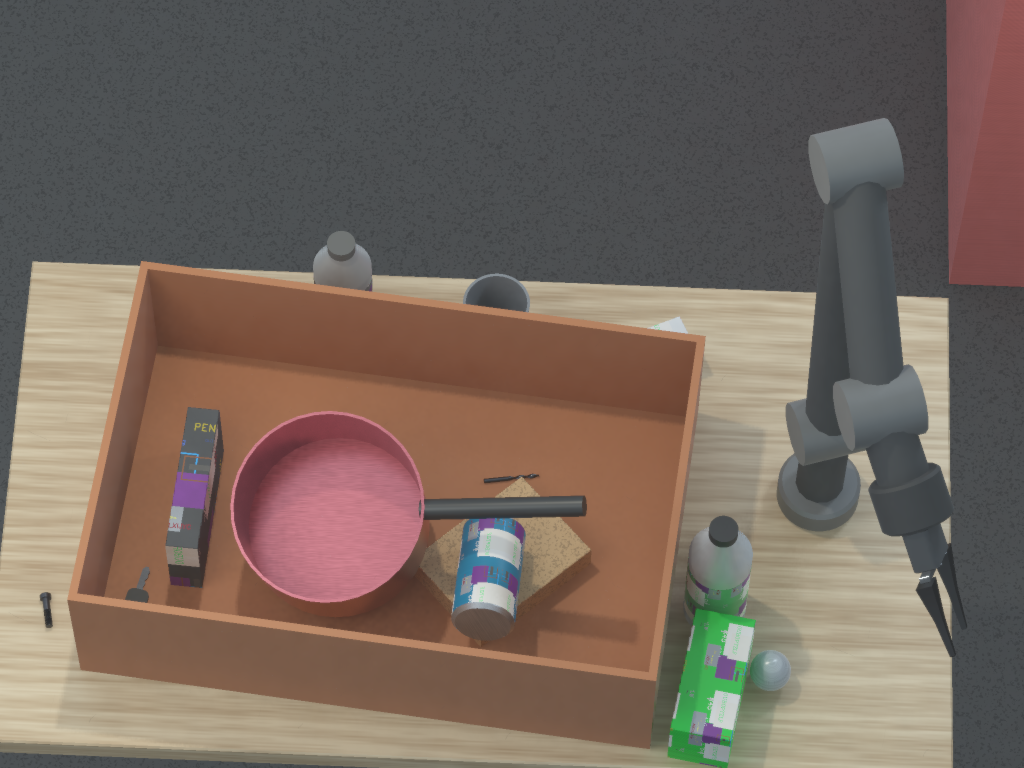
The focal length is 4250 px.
> Now find how far the spot at pixel x=370, y=329 is from the can seen at x=488, y=578. No need to be exact. Say it as you would aloud.
Thirty-three centimetres.
> Quick one: depth of the pot seen at x=347, y=513? No need to be exact. Say it as you would aloud.
Four hundred forty-seven centimetres.
> distance camera the can seen at x=488, y=578
No need to be exact. Say it as you would aloud.
Four hundred thirty-six centimetres.
> How far away does the box seen at x=194, y=497 sit from the point where this was shot? No need to be exact. Say it as you would aloud.
Four hundred forty-three centimetres.
